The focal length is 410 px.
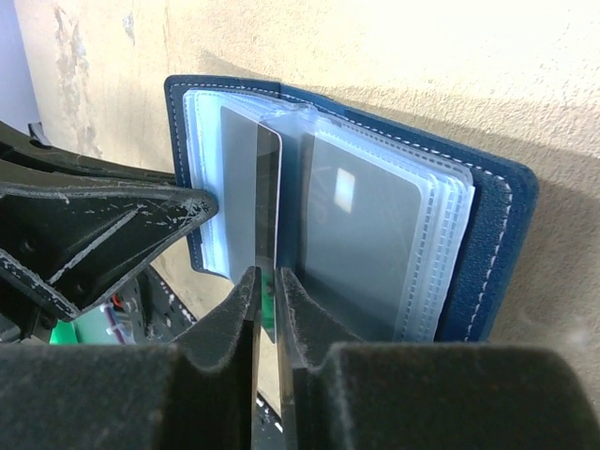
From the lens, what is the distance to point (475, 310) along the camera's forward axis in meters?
0.096

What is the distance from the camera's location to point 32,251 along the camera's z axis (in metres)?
0.164

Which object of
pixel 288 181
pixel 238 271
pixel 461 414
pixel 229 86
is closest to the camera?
pixel 461 414

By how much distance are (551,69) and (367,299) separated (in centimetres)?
7.2

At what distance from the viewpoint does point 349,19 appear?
4.78 inches

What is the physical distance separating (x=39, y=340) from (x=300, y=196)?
0.130 m

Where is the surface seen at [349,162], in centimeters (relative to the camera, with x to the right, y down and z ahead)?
(1.3, -1.7, 11.2)

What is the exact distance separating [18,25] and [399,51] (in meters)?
0.564

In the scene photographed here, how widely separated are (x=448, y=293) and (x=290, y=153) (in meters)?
0.063

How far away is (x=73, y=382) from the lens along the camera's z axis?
0.031m

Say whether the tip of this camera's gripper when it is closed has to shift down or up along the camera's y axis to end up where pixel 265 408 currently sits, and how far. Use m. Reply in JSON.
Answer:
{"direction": "down", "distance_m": 0.090}

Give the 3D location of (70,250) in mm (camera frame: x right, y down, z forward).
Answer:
(-101, 11, 172)

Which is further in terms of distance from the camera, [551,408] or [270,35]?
[270,35]

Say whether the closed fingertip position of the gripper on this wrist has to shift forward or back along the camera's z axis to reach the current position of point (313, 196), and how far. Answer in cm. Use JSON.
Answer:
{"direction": "back", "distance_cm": 2.1}

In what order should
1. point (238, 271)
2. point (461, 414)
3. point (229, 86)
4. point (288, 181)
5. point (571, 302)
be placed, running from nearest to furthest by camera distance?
point (461, 414) < point (571, 302) < point (288, 181) < point (229, 86) < point (238, 271)

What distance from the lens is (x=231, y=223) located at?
0.176m

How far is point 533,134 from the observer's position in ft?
0.310

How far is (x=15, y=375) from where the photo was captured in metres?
0.031

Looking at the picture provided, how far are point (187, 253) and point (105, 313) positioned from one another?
275 mm

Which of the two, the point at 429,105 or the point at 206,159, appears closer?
the point at 429,105

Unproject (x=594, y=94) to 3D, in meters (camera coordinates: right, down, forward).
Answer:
(0.058, -0.026, 0.084)

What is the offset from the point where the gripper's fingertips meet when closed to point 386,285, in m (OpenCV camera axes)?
(0.036, -0.001, -0.036)

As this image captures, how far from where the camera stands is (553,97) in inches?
3.53

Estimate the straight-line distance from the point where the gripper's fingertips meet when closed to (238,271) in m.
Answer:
0.039

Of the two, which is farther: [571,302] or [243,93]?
[243,93]

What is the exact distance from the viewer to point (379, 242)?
111 millimetres
